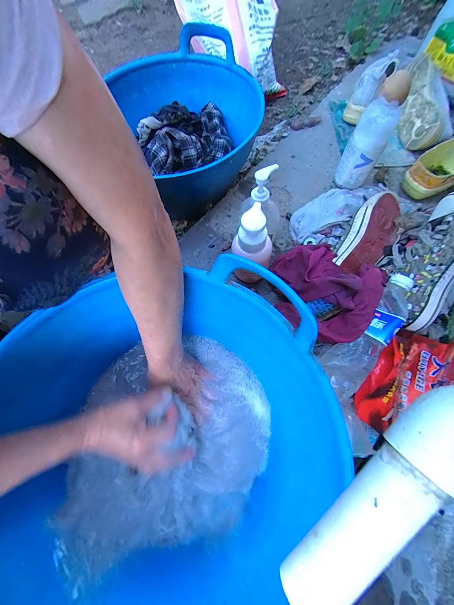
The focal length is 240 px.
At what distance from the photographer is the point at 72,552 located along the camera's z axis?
0.286 m

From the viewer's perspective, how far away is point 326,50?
868 mm

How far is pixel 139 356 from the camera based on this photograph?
39.9 cm

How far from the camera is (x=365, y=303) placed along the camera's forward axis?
1.247ft

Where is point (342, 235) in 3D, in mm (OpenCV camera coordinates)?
(228, -132, 481)

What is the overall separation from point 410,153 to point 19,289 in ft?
2.588

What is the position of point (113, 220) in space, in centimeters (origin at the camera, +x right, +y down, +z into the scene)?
(-8.3, -6.0, 17.7)

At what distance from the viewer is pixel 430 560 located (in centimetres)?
23.4

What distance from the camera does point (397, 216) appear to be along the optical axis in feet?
1.579

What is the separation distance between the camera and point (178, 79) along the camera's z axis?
0.613 meters

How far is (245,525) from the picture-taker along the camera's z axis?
1.049ft

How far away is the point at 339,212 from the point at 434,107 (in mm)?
363

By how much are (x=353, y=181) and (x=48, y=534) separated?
2.443 feet

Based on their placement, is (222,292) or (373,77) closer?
(222,292)

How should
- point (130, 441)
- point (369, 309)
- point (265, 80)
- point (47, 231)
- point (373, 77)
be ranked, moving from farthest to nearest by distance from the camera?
1. point (265, 80)
2. point (373, 77)
3. point (369, 309)
4. point (130, 441)
5. point (47, 231)

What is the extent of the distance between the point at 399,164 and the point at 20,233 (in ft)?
2.436

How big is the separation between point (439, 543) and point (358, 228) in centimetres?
43.7

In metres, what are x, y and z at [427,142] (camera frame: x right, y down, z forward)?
(0.446, -0.356, 0.541)

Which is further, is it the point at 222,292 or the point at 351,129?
the point at 351,129

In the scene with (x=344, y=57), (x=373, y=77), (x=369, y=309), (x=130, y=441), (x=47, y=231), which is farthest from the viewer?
(x=344, y=57)

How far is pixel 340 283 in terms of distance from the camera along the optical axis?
0.387 meters

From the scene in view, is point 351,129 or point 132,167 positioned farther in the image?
point 351,129
